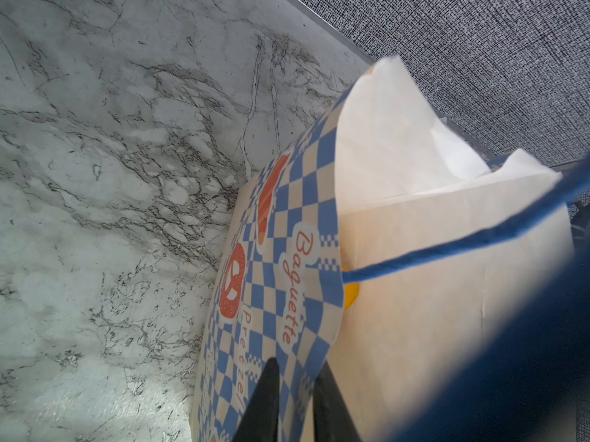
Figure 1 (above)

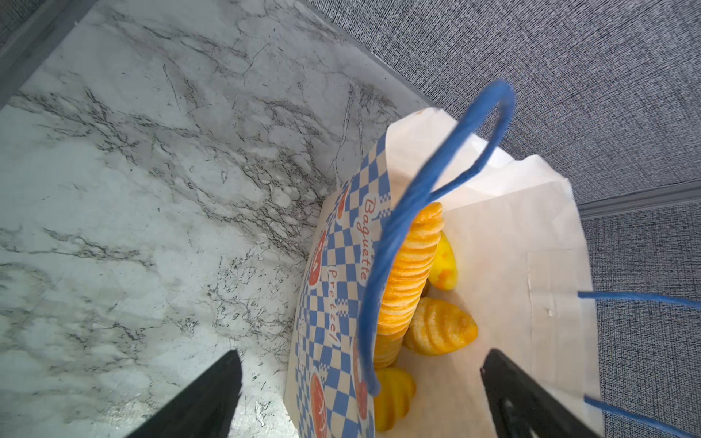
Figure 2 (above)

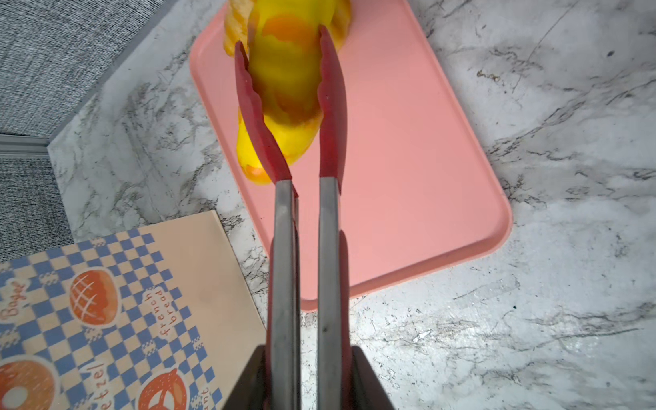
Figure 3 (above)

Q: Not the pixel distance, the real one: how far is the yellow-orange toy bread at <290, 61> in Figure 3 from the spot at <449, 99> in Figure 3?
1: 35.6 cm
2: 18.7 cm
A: 2
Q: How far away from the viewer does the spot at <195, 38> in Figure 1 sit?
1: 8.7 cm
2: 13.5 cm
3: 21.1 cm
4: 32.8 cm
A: 4
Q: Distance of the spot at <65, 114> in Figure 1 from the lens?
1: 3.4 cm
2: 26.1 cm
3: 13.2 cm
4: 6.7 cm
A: 2
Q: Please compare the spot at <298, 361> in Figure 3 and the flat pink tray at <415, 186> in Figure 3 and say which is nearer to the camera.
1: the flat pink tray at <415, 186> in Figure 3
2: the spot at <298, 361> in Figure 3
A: 2
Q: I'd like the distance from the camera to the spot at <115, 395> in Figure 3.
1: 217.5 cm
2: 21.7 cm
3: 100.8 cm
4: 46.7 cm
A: 2
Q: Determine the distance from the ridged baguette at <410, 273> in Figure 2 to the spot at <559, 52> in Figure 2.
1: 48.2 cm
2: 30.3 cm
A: 1
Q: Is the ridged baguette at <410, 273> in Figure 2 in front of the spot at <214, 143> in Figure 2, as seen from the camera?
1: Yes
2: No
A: 1
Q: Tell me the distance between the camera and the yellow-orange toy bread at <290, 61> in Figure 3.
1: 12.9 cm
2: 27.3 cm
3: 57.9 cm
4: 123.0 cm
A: 1
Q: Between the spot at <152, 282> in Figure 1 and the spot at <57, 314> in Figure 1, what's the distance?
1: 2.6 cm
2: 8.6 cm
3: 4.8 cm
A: 2
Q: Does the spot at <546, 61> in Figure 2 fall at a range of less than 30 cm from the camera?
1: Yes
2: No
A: 2
